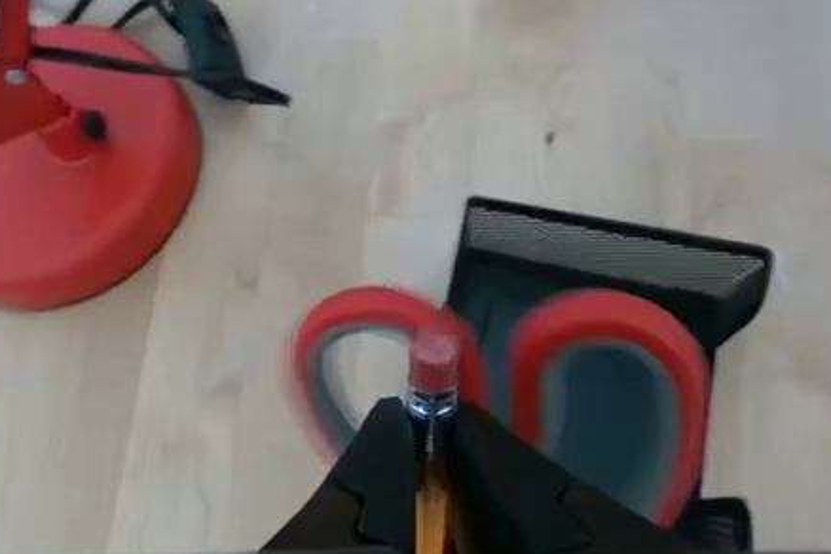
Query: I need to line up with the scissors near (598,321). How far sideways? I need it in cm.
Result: That's 2.6 cm to the right.
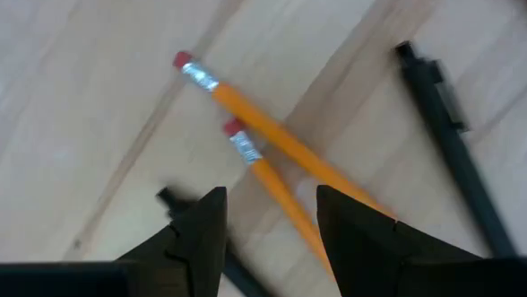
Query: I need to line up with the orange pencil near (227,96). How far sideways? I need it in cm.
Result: That's 1.7 cm to the left.
